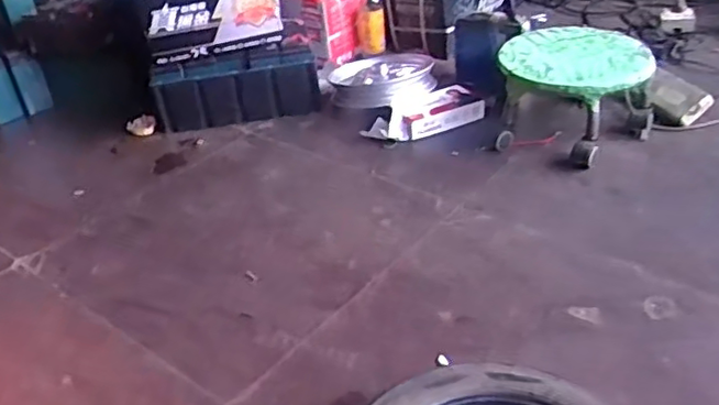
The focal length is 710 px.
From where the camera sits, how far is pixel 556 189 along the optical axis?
1439 mm

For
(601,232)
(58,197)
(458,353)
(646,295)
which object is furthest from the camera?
(58,197)

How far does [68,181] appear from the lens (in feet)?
5.135

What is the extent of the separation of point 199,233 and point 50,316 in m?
0.299

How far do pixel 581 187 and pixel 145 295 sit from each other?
2.773 ft

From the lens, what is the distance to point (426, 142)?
61.82 inches

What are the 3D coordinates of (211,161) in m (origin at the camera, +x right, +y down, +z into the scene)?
(-0.330, -0.092, 1.584)

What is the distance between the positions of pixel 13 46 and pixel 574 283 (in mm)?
1502

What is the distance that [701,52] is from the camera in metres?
1.962

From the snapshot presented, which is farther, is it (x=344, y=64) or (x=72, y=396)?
(x=344, y=64)

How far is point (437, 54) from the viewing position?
1964 millimetres

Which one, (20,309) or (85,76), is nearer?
(20,309)

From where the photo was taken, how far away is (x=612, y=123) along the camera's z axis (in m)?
1.626

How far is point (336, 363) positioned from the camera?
1.034 meters

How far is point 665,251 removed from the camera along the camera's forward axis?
117.2 centimetres

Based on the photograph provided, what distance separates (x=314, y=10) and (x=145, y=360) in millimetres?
1125

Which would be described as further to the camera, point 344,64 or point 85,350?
point 344,64

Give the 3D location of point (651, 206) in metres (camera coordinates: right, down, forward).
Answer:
(0.511, 0.007, 1.244)

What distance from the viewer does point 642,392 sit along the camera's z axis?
0.916 metres

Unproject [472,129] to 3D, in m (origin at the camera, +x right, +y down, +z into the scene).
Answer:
(0.251, -0.163, 1.582)

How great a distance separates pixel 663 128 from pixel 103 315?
1.252 m

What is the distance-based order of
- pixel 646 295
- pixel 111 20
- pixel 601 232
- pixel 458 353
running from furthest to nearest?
1. pixel 111 20
2. pixel 601 232
3. pixel 646 295
4. pixel 458 353

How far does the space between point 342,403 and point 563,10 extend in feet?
5.832
